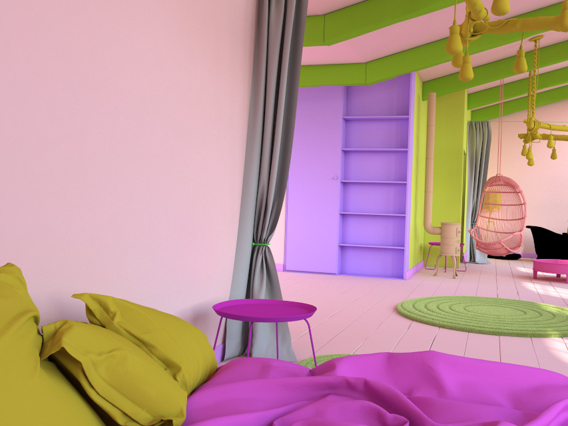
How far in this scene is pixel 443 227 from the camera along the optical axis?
8.88 m

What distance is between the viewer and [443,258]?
10.3 m

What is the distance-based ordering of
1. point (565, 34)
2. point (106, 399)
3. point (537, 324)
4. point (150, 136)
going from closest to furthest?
1. point (106, 399)
2. point (150, 136)
3. point (537, 324)
4. point (565, 34)

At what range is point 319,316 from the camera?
5519mm

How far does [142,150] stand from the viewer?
117 inches

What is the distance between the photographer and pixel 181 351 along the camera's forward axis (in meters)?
2.27

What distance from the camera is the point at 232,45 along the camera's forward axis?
3.90 m

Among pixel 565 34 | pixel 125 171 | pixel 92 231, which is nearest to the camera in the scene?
pixel 92 231

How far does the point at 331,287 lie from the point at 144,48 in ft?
16.3

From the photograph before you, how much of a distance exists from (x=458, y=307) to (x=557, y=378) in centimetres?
372

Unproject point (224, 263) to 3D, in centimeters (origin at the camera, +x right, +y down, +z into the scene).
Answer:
(-39, 33, 392)

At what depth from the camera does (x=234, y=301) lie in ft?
11.8

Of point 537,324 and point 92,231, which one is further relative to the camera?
point 537,324

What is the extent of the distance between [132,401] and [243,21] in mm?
2932

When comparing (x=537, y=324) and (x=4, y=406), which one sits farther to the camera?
(x=537, y=324)

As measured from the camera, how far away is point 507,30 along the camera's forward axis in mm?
4349

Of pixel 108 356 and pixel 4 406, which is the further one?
pixel 108 356

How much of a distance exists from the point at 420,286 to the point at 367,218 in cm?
146

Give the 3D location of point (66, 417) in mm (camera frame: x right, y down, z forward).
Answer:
(-585, 550, 1621)

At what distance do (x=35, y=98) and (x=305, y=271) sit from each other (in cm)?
682

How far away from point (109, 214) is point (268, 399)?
3.98ft

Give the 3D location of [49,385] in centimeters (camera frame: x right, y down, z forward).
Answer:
(-63, 47, 163)

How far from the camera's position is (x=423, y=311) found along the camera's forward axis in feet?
18.5
